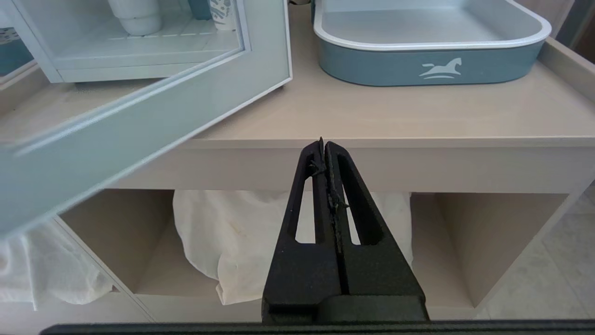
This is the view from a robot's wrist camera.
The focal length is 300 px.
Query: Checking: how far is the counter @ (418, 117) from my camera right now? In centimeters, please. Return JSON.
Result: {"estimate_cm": 38.2}
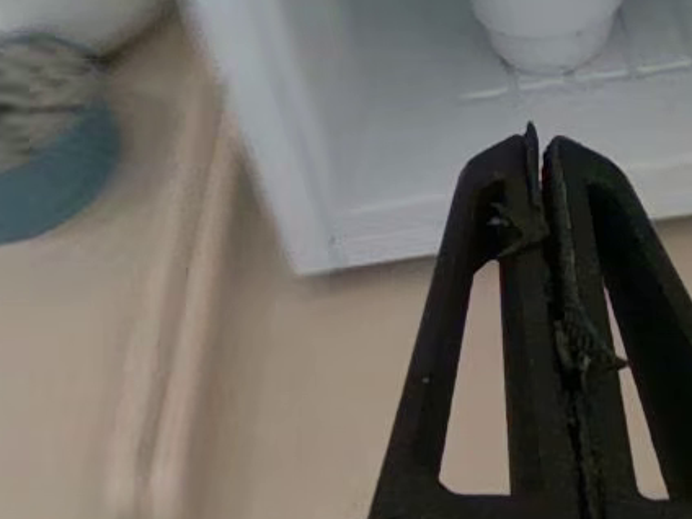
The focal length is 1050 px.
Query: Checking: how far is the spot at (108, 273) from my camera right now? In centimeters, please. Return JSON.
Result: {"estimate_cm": 55.5}
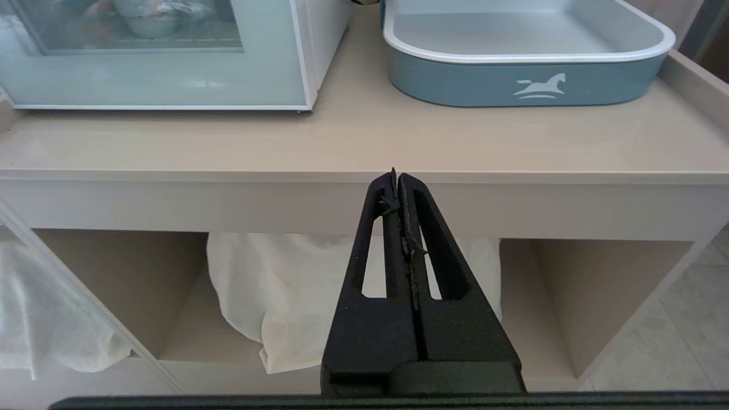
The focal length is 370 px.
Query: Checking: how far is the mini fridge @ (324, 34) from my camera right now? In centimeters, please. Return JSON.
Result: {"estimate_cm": 46.4}
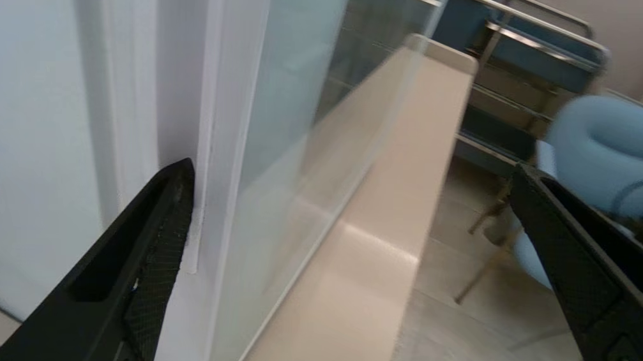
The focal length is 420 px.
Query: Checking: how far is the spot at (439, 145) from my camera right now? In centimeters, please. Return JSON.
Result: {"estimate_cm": 62.6}
